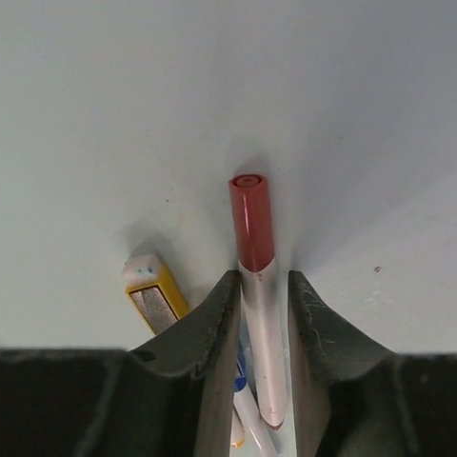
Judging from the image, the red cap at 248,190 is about 3 centimeters long.
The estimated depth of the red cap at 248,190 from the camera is 12 centimeters.
